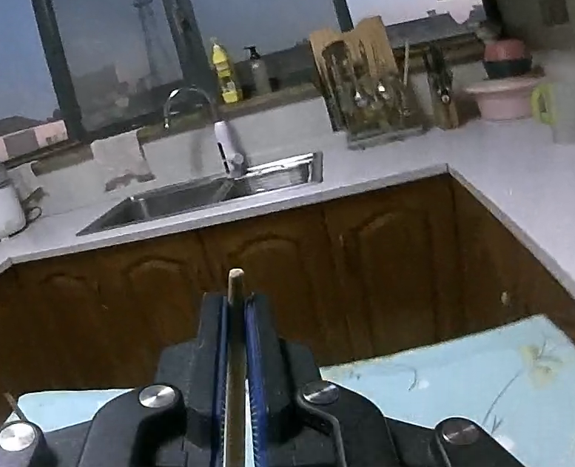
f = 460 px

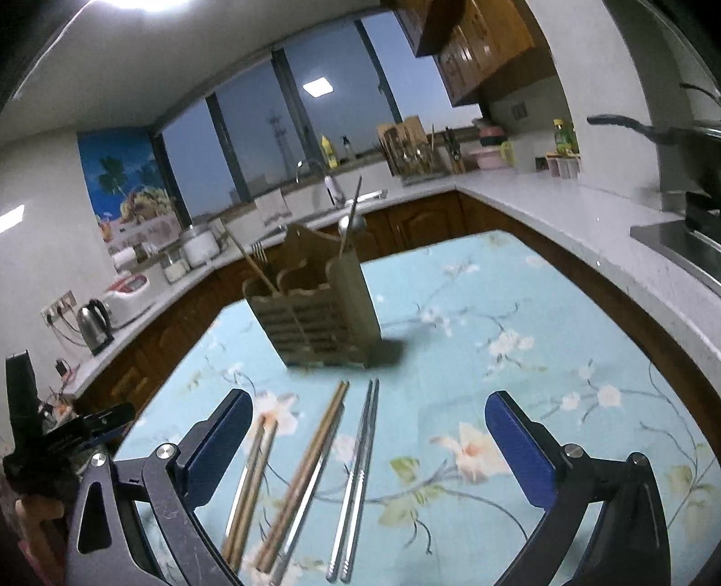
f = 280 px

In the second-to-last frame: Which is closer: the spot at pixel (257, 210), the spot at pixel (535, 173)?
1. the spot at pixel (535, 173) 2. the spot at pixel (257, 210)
1
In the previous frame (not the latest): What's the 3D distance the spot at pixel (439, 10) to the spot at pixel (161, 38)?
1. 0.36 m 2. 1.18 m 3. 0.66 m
2
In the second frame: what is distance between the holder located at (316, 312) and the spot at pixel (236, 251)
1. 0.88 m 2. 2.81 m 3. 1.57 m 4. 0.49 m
3
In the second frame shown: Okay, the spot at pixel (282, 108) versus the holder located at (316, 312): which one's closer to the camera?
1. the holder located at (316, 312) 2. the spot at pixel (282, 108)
1
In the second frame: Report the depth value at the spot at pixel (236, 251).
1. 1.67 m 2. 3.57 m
1
